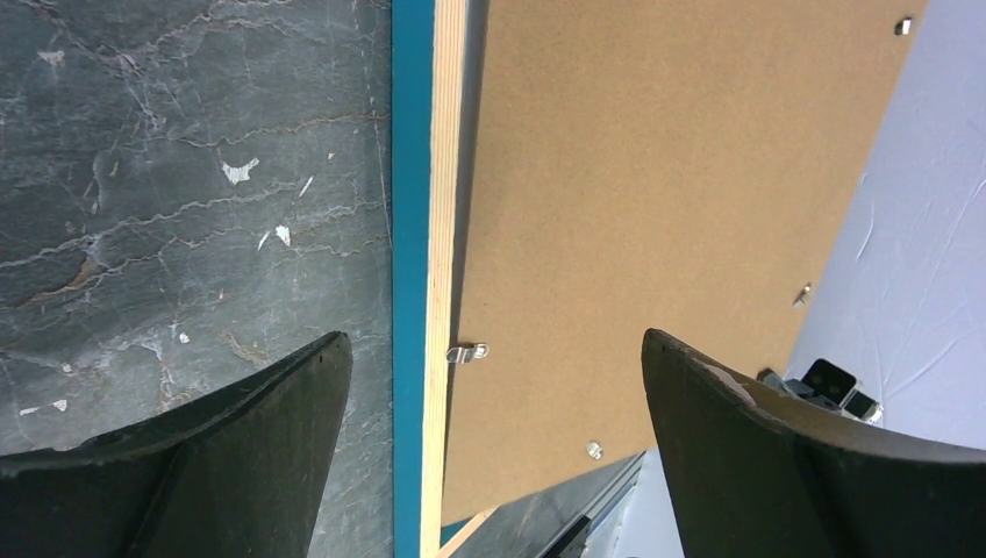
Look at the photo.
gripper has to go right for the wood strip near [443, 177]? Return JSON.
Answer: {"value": false}
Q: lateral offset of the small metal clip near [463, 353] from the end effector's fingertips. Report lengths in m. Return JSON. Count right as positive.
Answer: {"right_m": -0.013}
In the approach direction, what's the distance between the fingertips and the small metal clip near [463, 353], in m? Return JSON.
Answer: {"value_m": 0.028}
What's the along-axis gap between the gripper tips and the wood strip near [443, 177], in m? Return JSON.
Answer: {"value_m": 0.052}
